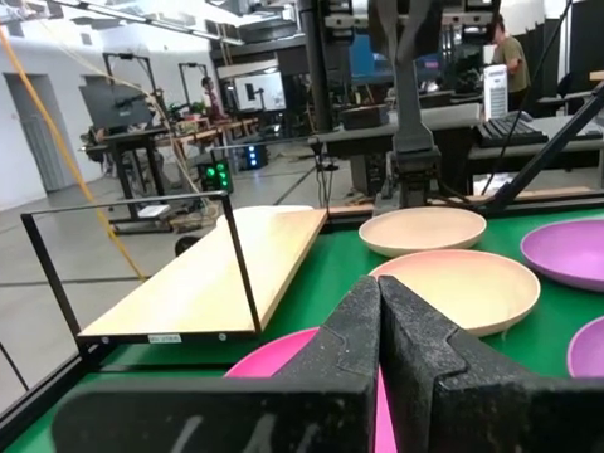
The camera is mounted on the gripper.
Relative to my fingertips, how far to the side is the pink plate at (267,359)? left 81 mm
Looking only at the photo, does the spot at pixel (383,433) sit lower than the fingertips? yes
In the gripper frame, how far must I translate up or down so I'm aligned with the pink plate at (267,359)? down 190 mm
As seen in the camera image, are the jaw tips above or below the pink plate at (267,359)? above
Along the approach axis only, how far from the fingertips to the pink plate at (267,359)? about 223 mm
